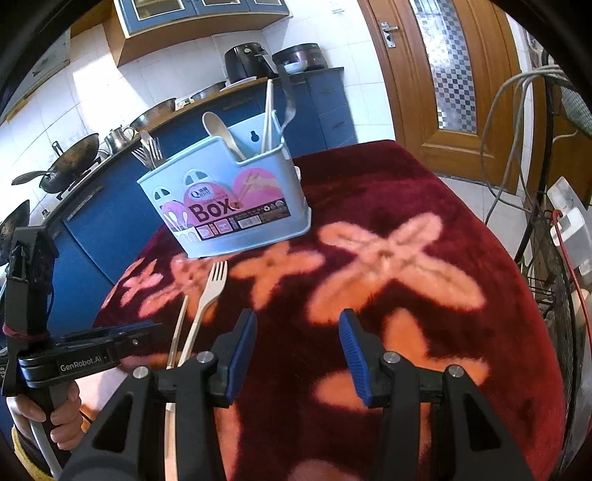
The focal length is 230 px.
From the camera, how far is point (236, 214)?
0.25 m

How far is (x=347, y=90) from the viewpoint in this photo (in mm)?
1202

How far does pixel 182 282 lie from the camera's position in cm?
27.0

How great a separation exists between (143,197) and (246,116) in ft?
1.68

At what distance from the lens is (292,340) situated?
6.41 inches

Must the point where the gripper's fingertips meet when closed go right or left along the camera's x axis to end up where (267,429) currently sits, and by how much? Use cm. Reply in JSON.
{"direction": "left", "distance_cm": 2.0}

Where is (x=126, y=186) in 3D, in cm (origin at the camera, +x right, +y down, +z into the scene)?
(-52.5, -21.8, 53.2)

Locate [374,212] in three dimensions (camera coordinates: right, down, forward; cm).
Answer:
(9.4, -5.4, 25.8)

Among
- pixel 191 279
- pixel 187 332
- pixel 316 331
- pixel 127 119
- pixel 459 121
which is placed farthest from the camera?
pixel 459 121

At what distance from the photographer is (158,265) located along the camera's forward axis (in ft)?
1.07

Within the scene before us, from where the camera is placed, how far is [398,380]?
0.211ft

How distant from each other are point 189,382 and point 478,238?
252 millimetres

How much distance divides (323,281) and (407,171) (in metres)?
0.24

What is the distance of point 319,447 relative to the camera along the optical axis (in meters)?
0.10

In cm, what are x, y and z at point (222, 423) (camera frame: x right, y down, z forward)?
(-5.3, 11.9, 12.4)

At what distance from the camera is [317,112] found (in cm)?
107.6

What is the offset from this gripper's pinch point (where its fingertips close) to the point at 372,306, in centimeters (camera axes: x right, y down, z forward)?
(5.5, 0.1, 3.2)

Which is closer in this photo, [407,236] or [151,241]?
[407,236]

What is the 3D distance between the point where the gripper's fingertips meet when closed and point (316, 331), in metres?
0.04

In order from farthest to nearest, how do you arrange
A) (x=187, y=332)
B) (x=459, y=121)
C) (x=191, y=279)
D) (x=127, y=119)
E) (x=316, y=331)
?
(x=459, y=121) → (x=127, y=119) → (x=191, y=279) → (x=187, y=332) → (x=316, y=331)

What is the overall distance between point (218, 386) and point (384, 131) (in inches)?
64.51

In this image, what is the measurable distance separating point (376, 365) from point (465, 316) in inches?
4.00

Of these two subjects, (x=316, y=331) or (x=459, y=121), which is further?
(x=459, y=121)

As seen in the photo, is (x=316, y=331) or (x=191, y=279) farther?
(x=191, y=279)

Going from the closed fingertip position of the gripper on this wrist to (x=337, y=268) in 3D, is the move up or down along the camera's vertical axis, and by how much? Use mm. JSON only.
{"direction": "up", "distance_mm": 26}

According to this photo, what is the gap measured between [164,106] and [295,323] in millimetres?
928

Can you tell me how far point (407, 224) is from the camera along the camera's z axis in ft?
0.73
